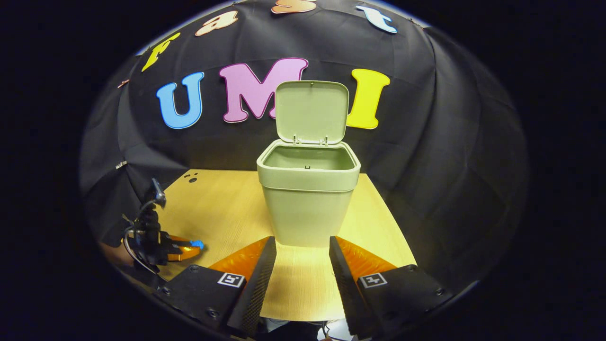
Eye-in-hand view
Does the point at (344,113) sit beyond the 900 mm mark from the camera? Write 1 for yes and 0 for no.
0
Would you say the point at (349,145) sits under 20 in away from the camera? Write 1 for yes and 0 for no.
0
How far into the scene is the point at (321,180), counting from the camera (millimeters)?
252 mm
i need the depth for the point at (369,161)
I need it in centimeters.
69.9 cm
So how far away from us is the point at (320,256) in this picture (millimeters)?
358 mm
